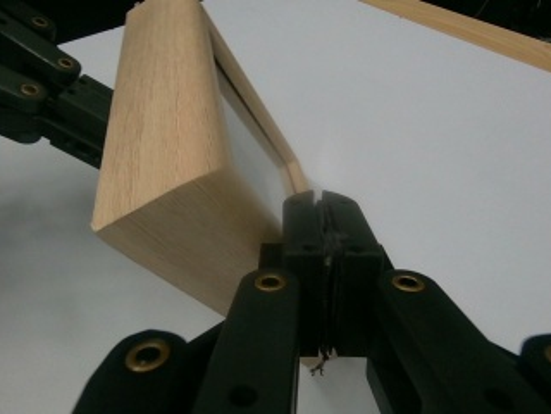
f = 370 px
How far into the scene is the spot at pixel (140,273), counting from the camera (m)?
0.203 meters.
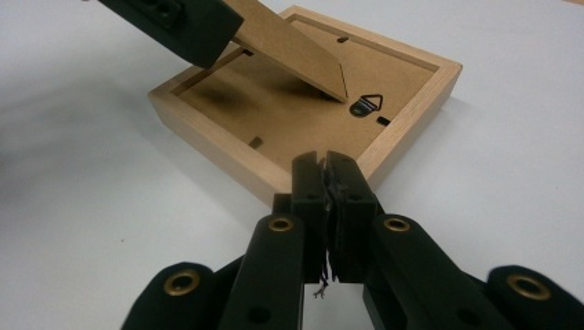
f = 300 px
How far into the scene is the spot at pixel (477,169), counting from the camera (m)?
0.151 meters.
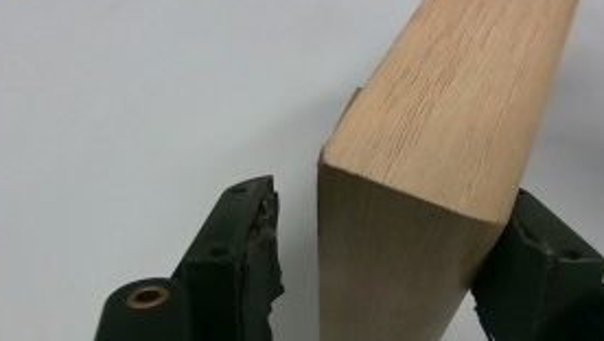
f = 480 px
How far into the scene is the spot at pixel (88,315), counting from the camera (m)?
0.181 meters.
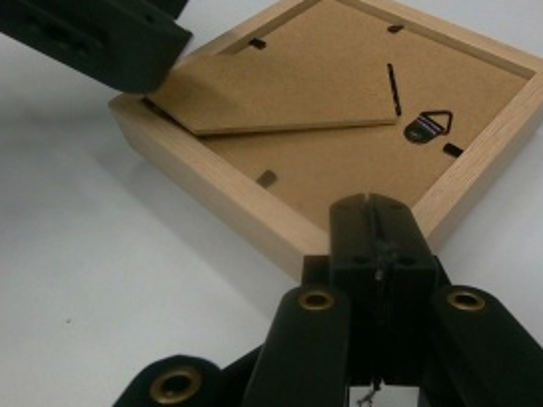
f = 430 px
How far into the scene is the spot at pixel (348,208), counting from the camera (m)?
0.091 meters.
